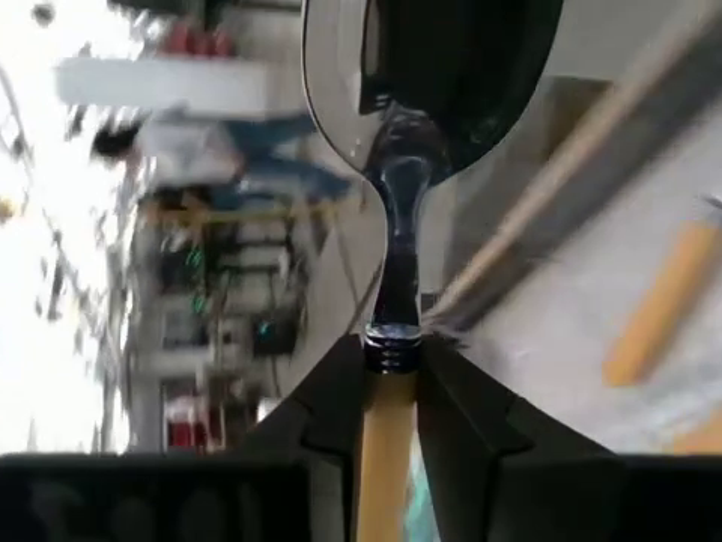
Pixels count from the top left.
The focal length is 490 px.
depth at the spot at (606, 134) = 260 mm
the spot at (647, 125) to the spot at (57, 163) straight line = 4098 mm
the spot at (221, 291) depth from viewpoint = 4154 mm
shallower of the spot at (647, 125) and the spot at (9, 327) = the spot at (647, 125)
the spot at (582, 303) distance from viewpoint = 285 mm
